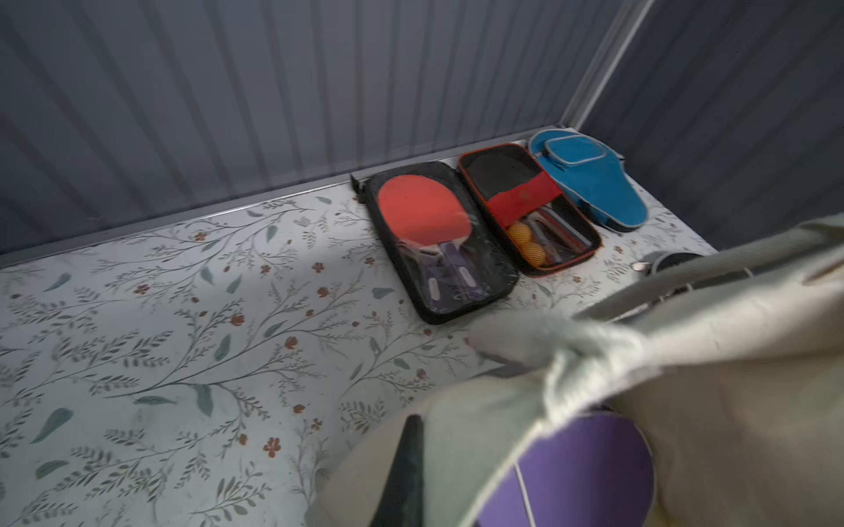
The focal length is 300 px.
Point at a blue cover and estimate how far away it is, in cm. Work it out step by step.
Pixel: (581, 163)
Edges: (550, 129), (638, 226)
Apparent size = sqrt((638 - 550)**2 + (226 - 129)**2) = 131 px
Actual size ~ 28.1 cm
Distance from the camera = focal length * actual size / apparent size = 300 * 28.1 / 131 = 64.4 cm
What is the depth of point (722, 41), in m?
0.528
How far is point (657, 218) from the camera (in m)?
0.616
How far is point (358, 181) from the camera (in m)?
0.515
